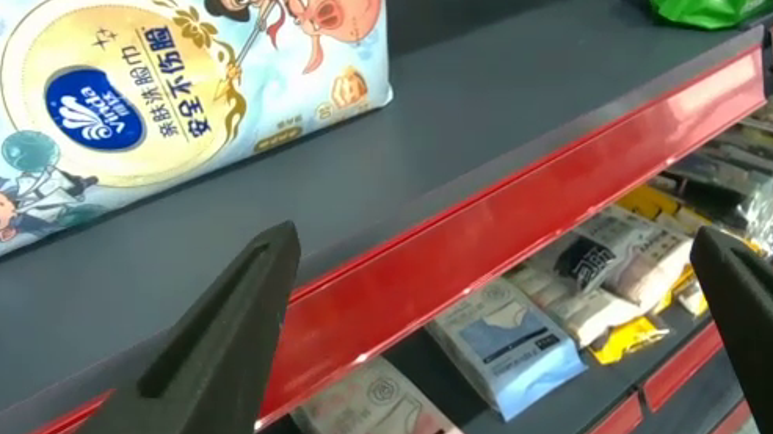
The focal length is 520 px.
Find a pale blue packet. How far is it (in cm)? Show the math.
Pixel: (511, 350)
Endpoints: (467, 377), (546, 315)
Size in the image = √((546 - 467)² + (377 - 315)²) = 100 px
Actual size ≈ 12.4 cm
Depth = focal length · actual size / size in the image = 520 · 12.4 / 100 = 64.5 cm
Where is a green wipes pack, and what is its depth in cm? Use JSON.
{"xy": [706, 0], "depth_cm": 33.1}
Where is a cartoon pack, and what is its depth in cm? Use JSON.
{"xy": [138, 60], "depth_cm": 19.7}
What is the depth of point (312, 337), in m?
0.199
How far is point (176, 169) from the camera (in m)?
0.227
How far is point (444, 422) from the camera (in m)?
0.550
